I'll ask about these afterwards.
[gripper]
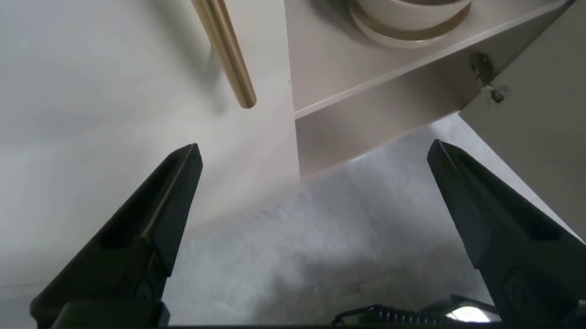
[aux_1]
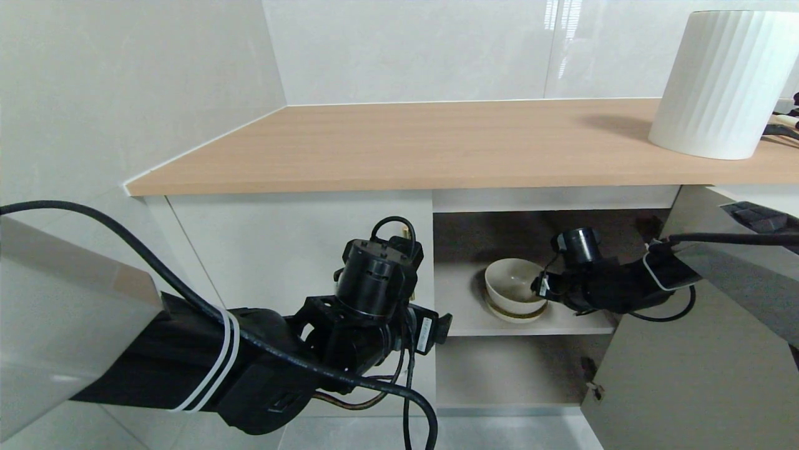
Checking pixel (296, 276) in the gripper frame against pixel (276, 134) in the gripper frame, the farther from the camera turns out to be pixel (296, 276) in the gripper frame.
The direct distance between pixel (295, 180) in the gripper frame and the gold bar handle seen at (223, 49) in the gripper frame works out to 39 centimeters.
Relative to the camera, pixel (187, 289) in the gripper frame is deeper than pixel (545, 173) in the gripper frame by 15 centimeters.
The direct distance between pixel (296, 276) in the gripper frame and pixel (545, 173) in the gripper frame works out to 49 centimeters.
